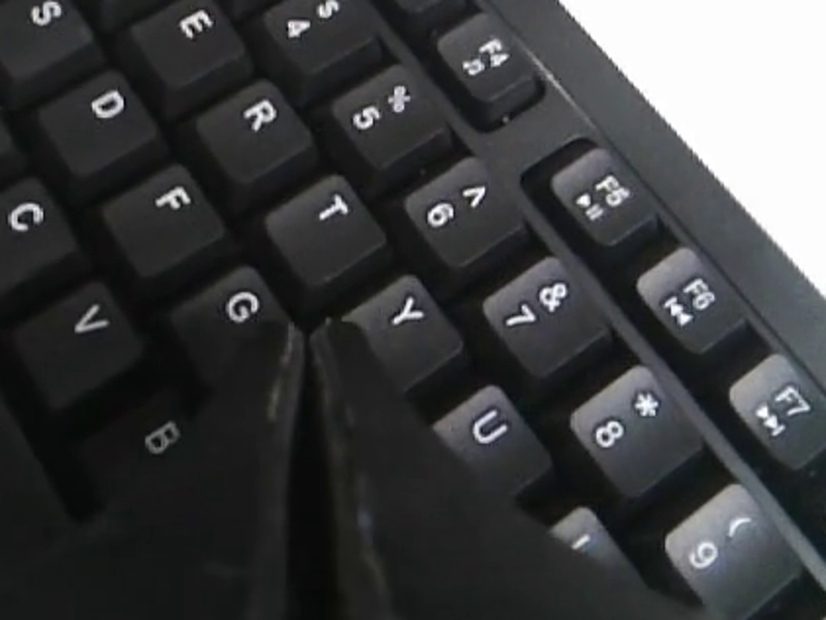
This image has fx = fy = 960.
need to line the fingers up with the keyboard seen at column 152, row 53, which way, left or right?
That's left.

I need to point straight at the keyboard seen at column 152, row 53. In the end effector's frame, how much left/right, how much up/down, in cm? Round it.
The gripper should go 2 cm left and 4 cm up.

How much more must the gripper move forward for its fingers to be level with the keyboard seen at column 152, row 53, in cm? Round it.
About 5 cm along the axis.

